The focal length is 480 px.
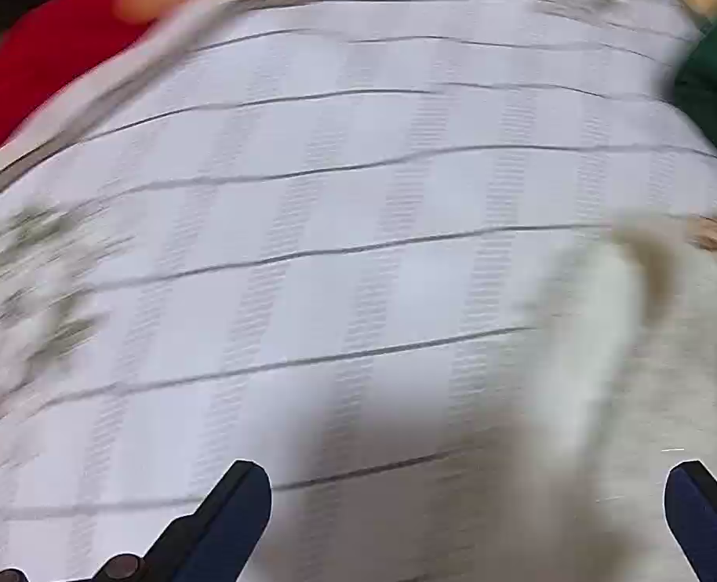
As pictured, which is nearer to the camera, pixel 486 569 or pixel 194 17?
pixel 486 569

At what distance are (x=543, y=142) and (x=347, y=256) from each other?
19.0cm

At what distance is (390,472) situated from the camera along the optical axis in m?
0.242

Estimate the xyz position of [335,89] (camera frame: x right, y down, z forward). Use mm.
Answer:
(-23, -154, 345)

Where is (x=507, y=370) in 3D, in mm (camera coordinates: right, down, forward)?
(87, 47, 268)

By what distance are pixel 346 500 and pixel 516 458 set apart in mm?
98

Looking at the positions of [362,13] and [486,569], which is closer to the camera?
[486,569]

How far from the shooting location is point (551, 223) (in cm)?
32.3

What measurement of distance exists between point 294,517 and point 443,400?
0.106m

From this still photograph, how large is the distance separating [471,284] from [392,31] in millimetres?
242

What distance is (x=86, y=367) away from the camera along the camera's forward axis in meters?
0.257

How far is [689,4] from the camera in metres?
0.478

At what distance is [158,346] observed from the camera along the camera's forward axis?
26.6cm

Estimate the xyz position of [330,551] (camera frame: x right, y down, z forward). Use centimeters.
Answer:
(-2.0, 13.4, 22.4)

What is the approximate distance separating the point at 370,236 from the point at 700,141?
34.7 centimetres

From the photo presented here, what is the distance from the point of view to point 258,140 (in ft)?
1.061

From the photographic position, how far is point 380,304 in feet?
0.930

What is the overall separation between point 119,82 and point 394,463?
0.347 m

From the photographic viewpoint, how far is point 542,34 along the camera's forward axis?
40.6cm

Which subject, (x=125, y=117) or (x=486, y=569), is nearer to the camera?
(x=486, y=569)

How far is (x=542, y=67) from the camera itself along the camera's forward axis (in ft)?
1.267
